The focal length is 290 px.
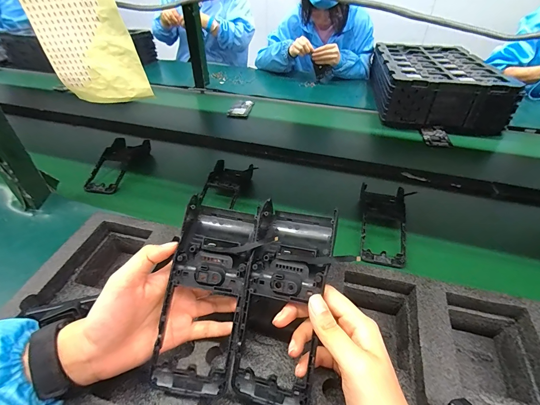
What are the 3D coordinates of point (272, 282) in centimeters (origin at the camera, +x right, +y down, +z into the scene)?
(0.2, 7.5, 27.0)

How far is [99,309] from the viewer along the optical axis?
0.805ft

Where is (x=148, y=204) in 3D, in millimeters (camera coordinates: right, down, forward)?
(-257, 5, 616)

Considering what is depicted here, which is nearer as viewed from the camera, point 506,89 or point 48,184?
point 48,184

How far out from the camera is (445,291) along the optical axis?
1.114 feet

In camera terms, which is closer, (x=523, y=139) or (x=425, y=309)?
(x=425, y=309)

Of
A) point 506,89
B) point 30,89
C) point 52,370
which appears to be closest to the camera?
point 52,370

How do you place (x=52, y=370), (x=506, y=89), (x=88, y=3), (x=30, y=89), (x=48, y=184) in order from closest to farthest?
(x=52, y=370), (x=88, y=3), (x=48, y=184), (x=506, y=89), (x=30, y=89)

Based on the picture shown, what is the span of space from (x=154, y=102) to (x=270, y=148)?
21.73 inches

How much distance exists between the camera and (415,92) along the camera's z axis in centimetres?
78.8

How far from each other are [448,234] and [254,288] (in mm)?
536

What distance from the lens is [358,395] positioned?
0.20 metres

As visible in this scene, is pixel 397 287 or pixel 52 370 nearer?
pixel 52 370

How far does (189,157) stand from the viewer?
73.3 cm

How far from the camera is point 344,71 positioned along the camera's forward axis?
1.12 metres

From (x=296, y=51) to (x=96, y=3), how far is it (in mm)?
897

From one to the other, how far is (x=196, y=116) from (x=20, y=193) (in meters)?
0.56

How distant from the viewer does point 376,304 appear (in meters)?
0.38

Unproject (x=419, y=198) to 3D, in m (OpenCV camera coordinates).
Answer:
(0.321, -0.008, 0.625)

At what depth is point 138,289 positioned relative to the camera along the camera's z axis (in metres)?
0.26

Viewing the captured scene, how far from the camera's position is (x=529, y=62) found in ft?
3.29

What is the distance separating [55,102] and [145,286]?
3.572 ft

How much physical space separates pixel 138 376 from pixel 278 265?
0.606 feet
